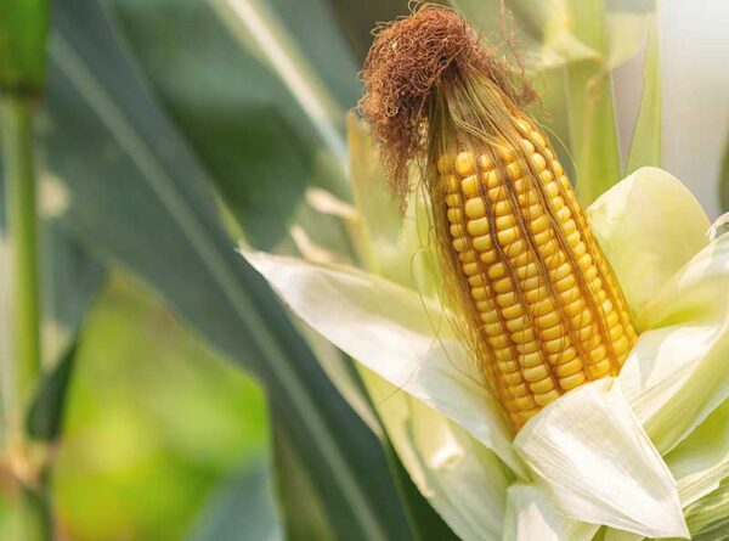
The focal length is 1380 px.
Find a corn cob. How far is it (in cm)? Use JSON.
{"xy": [532, 274], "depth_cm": 45.0}
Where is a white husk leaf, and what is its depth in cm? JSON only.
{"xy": [391, 338], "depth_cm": 48.5}
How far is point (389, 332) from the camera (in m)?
0.487
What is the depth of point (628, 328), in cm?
46.7
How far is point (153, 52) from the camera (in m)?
0.624
